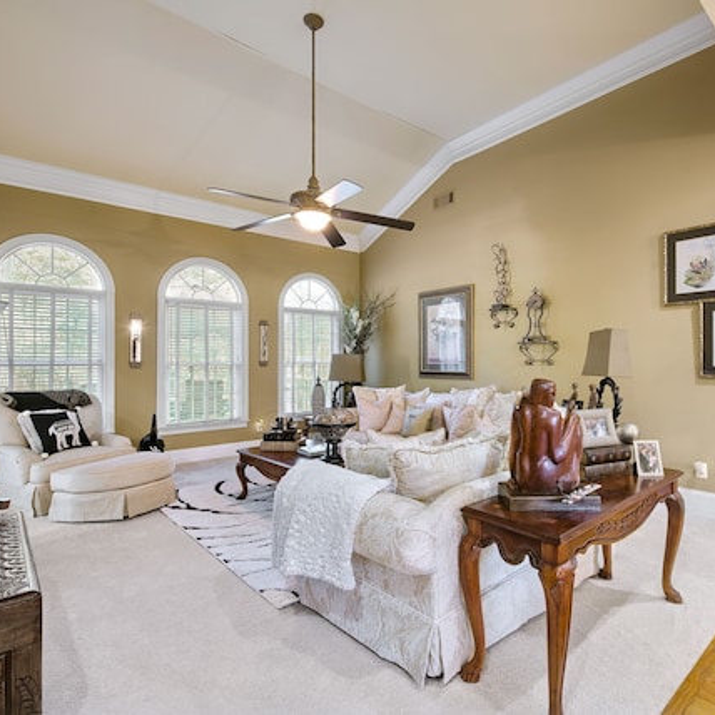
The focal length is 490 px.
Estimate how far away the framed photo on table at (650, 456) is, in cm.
248.2
